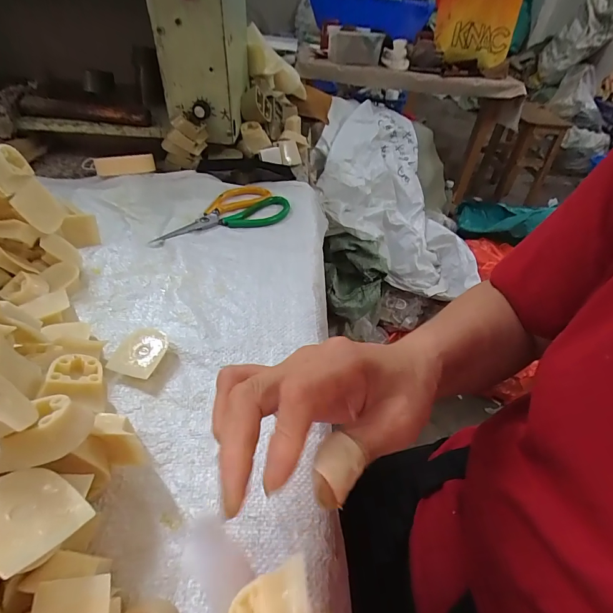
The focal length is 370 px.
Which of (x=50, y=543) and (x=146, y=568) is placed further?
(x=146, y=568)

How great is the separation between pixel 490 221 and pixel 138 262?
1.235 m

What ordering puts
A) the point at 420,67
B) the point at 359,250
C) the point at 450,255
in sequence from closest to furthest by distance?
the point at 359,250, the point at 450,255, the point at 420,67

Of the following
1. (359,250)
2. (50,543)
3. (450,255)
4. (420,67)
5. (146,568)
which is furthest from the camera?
(420,67)

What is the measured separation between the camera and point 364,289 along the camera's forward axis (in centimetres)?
105.7

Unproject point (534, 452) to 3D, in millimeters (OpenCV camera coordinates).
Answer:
(137, 88, 225)

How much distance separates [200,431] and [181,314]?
0.128 meters

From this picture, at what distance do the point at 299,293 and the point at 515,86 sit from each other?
1.484 m

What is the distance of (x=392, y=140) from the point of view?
130.9 cm

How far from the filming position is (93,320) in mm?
357

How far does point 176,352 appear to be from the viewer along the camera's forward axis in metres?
0.337

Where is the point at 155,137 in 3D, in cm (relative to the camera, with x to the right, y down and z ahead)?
(-24.7, -27.6, 60.7)

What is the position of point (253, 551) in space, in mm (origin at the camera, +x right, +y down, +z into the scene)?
(-32, 150, 227)

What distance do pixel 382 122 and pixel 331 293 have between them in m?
0.700

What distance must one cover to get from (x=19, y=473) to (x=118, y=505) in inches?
3.03

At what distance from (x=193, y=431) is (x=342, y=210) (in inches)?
33.73

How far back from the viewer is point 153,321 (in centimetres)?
36.3

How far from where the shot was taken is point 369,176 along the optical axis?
1153 millimetres

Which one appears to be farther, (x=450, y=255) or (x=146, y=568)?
(x=450, y=255)

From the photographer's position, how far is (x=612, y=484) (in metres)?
0.183

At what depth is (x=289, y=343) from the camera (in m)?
0.354

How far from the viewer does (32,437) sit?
187mm
